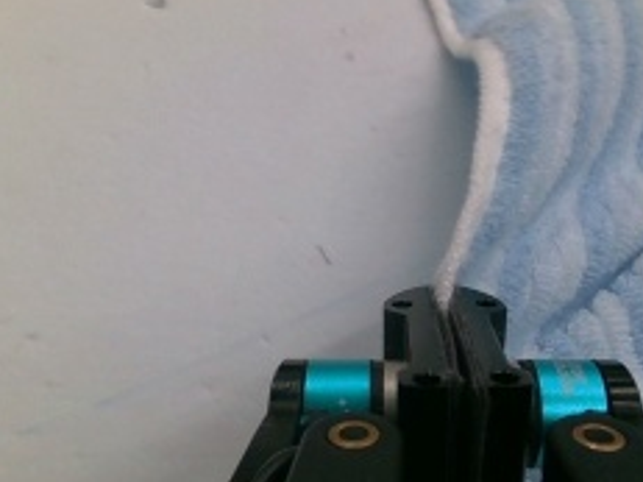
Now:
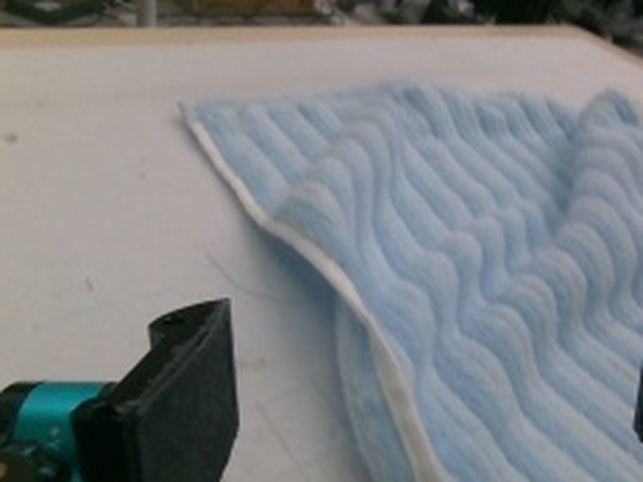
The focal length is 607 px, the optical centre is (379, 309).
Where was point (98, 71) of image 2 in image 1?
out of view
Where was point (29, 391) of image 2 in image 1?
on the gripper
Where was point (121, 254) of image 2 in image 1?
[354, 198]
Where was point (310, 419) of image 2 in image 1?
out of view
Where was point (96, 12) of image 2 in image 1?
out of view
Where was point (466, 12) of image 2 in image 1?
out of view
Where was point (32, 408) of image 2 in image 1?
on the gripper
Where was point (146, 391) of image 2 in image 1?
on the gripper
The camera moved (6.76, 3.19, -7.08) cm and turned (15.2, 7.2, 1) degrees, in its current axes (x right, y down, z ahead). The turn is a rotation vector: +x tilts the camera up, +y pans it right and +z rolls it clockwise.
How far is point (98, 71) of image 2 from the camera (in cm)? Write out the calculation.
Match in image 1: out of view, so can't triangulate
Depth by eye ≈ 31.7 cm
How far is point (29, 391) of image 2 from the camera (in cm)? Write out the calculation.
Match in image 1: it moves with the camera, so can't triangulate
Depth by eye ≈ 7.8 cm
